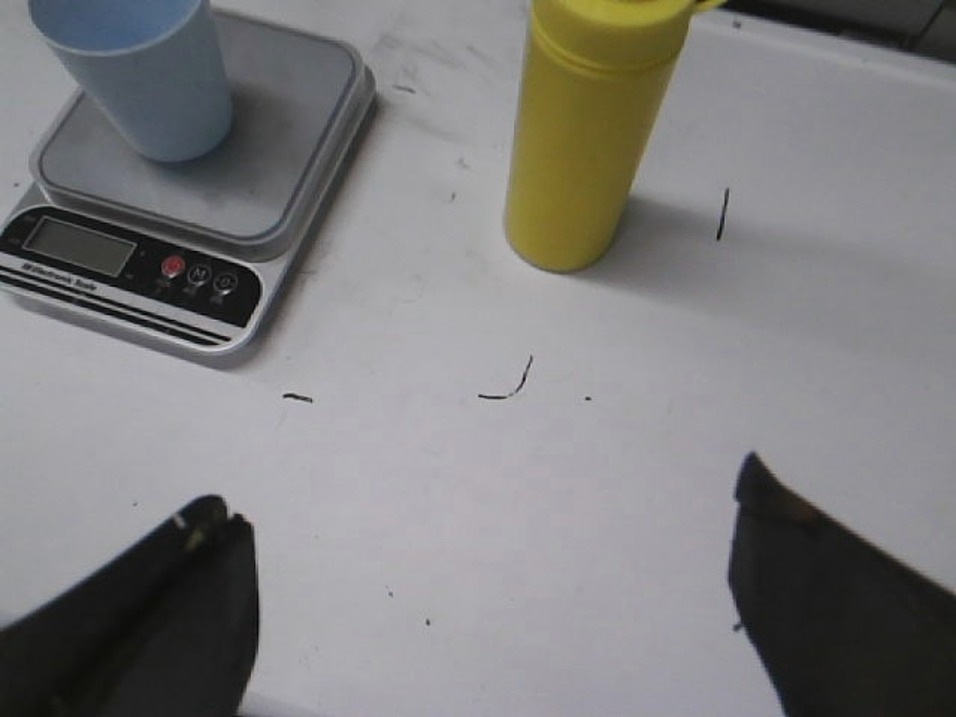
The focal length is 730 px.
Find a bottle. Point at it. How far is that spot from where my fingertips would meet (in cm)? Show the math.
Where the fingertips would meet: at (492, 543), depth ≈ 11.7 cm
Bottle: at (599, 56), depth ≈ 27.3 cm
Forward = object depth - fingertip depth = 27.3 - 11.7 = 15.6 cm
Right of the fingertips ≈ 4.4 cm
Down from the fingertips ≈ -13.7 cm
Distance = √(forward² + right² + down²) = √(15.6² + 4.4² + (-13.7)²) = 21.2 cm
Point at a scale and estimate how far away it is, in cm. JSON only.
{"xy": [171, 257], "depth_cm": 38.0}
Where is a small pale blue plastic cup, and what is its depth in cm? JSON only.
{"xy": [144, 56], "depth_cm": 30.9}
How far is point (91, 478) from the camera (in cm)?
35.1
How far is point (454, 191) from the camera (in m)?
0.43
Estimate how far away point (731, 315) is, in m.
0.40
